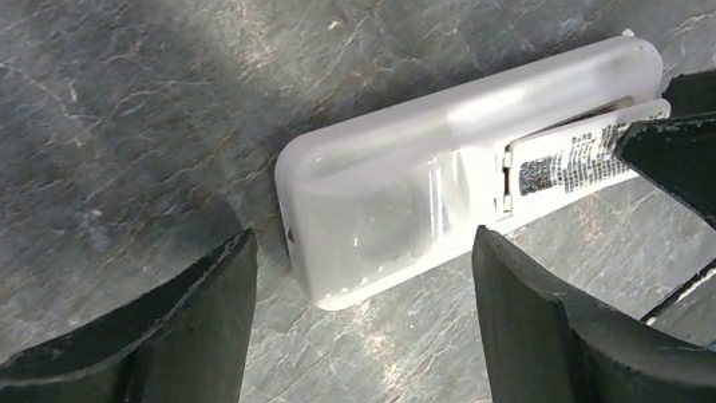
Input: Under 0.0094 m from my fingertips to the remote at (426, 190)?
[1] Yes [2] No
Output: [2] No
